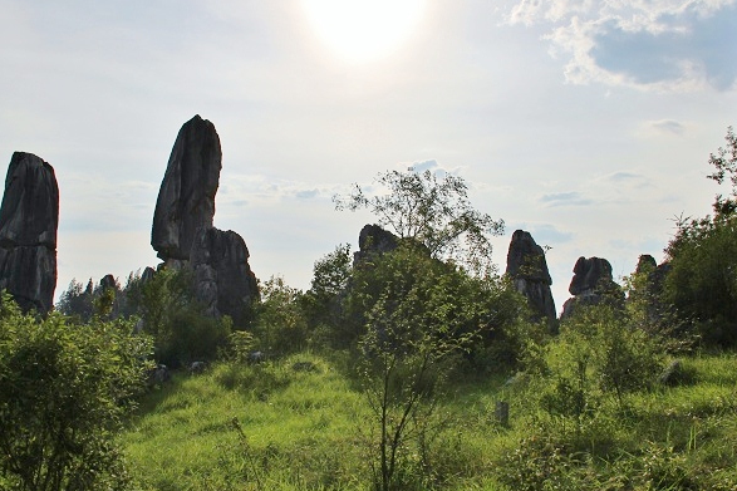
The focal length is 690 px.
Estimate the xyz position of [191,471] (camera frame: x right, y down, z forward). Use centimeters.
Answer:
(-245, 312, 949)

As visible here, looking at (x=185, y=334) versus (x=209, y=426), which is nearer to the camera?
(x=209, y=426)

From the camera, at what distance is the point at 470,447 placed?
8.69m

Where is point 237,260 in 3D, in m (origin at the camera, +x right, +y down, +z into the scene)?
(-5.72, 0.66, 29.95)

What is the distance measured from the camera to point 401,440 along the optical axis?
7864 millimetres

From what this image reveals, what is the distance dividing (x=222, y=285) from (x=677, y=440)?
23.7 meters

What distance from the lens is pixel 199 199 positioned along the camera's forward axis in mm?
31632

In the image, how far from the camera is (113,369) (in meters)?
6.71

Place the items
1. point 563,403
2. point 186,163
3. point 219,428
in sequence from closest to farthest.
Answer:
point 563,403
point 219,428
point 186,163

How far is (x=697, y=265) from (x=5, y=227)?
24153mm

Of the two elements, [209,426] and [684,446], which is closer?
[684,446]

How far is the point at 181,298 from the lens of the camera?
2387 cm

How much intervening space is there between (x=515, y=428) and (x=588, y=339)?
2.44 m

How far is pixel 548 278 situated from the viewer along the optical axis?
3769 cm

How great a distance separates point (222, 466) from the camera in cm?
947

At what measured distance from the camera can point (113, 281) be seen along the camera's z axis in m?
59.5

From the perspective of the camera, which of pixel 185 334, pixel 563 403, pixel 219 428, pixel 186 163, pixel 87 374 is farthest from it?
pixel 186 163

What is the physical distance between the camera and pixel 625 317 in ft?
40.8

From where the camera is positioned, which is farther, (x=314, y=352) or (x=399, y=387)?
(x=314, y=352)

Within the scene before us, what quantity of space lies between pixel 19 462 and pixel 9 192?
78.1 ft

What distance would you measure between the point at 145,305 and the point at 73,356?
18074 mm

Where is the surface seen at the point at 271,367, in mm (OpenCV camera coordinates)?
(-2584, 3240, 18352)

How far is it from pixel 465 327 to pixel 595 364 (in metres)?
9.23
